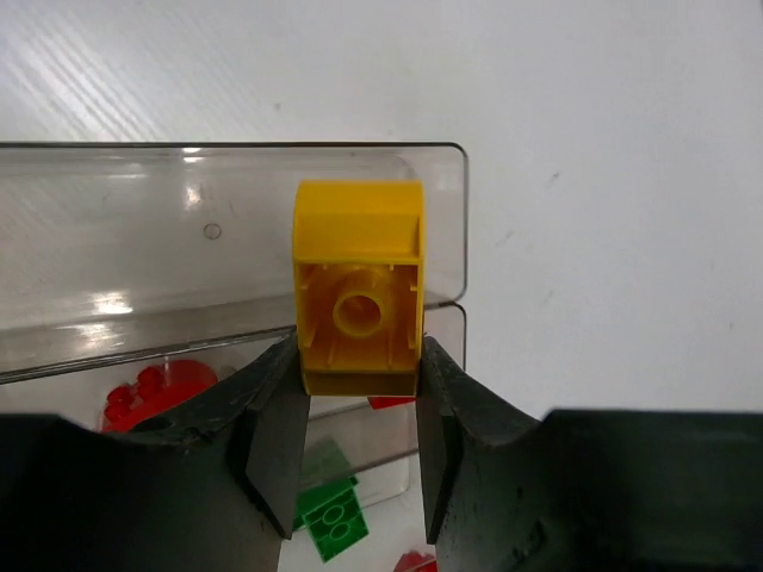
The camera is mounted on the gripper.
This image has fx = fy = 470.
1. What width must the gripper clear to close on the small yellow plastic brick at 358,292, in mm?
Approximately 32 millimetres.
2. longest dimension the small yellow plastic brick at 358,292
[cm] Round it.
Approximately 6 centimetres.
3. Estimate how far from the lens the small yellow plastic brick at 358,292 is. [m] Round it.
Close to 0.12 metres.
